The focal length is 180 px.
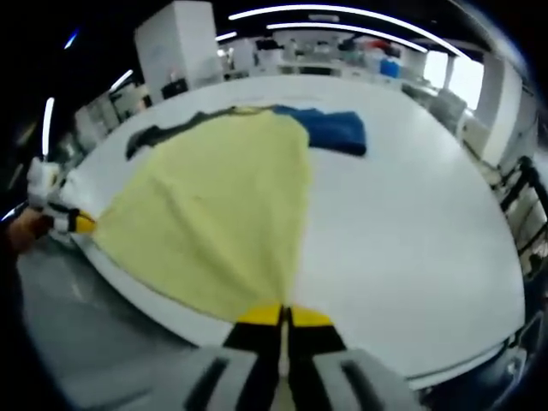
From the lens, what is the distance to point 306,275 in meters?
0.138

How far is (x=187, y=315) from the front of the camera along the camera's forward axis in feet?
0.398

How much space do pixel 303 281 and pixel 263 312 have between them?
0.156ft

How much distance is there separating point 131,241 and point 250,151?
21.2 centimetres

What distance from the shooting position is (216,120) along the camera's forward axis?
1.178 ft

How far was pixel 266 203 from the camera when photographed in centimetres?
18.4

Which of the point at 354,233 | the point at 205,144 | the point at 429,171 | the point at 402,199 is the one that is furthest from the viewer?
the point at 205,144

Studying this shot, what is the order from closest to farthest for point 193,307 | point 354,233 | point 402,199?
point 193,307 < point 354,233 < point 402,199

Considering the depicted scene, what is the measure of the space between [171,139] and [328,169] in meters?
0.363

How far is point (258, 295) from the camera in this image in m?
0.129

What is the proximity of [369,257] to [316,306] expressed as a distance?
0.207 feet

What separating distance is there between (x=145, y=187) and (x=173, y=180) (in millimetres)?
63

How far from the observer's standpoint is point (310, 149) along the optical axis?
0.806 feet

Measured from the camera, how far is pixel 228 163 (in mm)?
238

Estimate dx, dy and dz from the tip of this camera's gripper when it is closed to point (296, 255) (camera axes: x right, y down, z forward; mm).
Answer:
(1, -27, 20)

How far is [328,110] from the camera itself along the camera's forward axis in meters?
0.351

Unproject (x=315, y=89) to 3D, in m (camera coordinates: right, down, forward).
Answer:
(0.123, -0.477, 0.511)

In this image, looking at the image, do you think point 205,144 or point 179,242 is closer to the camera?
point 179,242

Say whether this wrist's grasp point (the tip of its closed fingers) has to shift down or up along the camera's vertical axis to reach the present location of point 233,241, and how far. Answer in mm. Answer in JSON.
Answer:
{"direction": "up", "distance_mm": 37}

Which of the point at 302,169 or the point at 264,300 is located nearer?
the point at 264,300

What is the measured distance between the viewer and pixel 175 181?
8.87 inches

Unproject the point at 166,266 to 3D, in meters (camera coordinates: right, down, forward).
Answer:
(-0.114, 0.045, 0.149)

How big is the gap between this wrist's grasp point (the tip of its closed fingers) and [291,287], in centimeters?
0.8

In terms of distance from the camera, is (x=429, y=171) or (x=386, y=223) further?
(x=429, y=171)

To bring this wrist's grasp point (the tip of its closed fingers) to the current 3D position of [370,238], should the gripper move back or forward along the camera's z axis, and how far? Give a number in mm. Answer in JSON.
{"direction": "forward", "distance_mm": 24}

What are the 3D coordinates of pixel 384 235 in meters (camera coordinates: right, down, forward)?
(0.098, 0.013, 0.152)

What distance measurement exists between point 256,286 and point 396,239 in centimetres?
13.6
